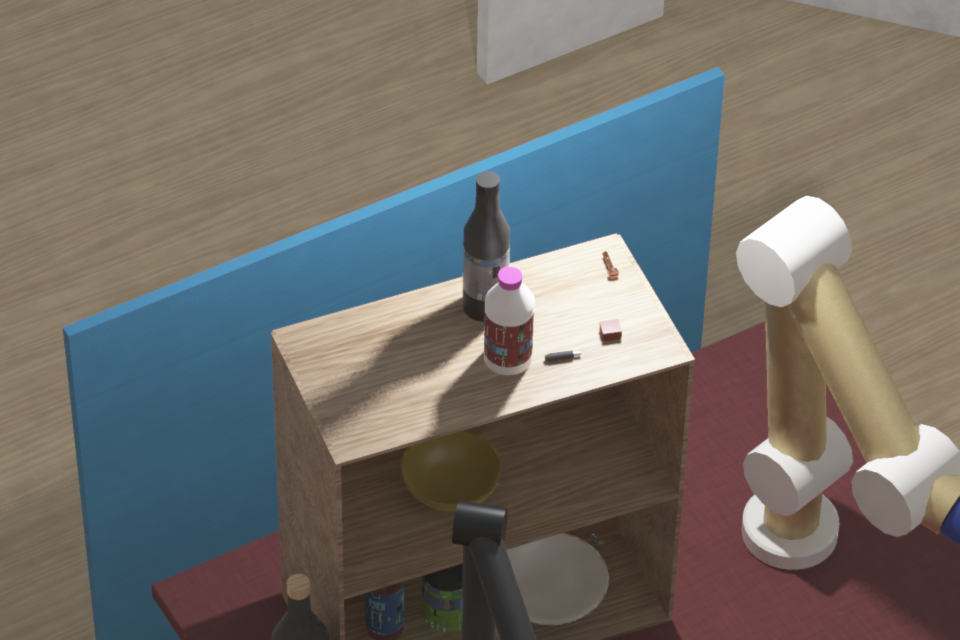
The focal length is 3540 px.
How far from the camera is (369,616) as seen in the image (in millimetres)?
4896

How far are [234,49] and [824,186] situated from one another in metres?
1.17

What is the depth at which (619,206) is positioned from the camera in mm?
5310

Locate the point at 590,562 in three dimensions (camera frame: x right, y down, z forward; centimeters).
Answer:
(15.6, 34.2, 499.5)

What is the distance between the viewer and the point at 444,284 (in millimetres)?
4656

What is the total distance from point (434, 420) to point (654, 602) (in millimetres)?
632

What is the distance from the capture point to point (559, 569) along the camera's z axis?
501.0 cm

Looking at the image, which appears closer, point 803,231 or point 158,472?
point 803,231

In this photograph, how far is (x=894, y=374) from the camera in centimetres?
627.5

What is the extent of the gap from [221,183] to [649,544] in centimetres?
187.3

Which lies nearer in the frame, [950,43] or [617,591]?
[617,591]

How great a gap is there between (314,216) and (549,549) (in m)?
1.65

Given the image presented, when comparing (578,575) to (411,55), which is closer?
(578,575)

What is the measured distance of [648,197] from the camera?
5.33 metres

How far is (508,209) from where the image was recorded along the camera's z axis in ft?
16.98

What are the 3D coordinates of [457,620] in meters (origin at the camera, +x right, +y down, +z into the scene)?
(-0.031, 0.417, 4.913)

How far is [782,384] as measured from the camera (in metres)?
4.81
